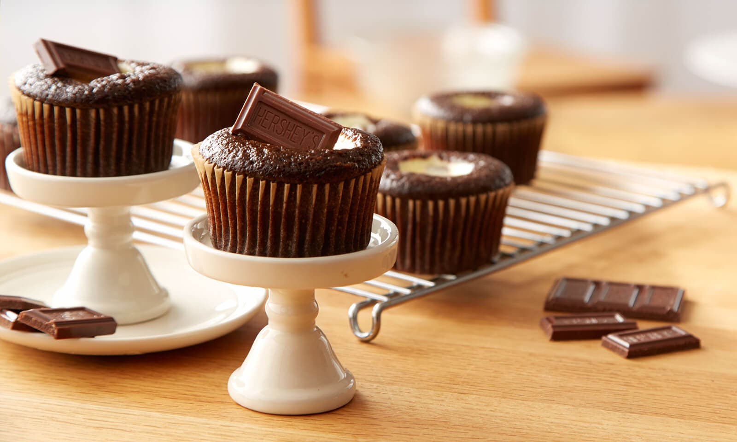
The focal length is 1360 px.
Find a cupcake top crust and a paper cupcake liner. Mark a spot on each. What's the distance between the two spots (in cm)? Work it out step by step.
Cupcake top crust: at (295, 160), depth ≈ 46.8 cm
Paper cupcake liner: at (287, 213), depth ≈ 46.9 cm
Offset in the image plane ≈ 1.9 cm
Depth offset = 46.9 − 46.8 = 0.1 cm
Total distance = √(offset in the image plane² + depth offset²) = √(1.9² + 0.1²) = 1.9 cm
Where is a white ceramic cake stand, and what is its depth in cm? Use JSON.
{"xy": [292, 316], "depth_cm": 49.9}
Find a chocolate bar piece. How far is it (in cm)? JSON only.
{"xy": [615, 298], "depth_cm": 61.3}
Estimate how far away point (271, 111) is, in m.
0.482
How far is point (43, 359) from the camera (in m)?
0.545
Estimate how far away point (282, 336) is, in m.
0.502
